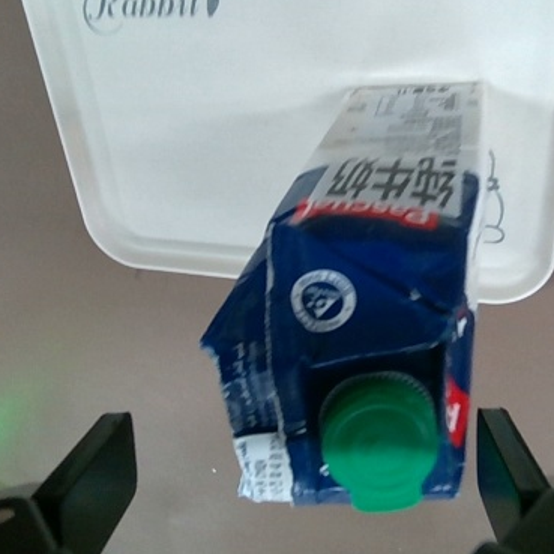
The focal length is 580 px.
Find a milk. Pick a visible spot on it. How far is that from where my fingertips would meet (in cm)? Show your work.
Where the fingertips would meet: pixel (306, 419), depth ≈ 16.4 cm
Milk: pixel (362, 340), depth ≈ 15.2 cm
Ahead = object depth − fingertip depth = 15.2 − 16.4 = -1.2 cm
Right of the fingertips ≈ 1.6 cm
Down from the fingertips ≈ -2.5 cm
Total distance = √(ahead² + right² + down²) = √((-1.2)² + 1.6² + (-2.5)²) = 3.2 cm
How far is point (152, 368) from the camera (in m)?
0.47
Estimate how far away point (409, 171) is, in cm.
20.8
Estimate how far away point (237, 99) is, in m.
0.34
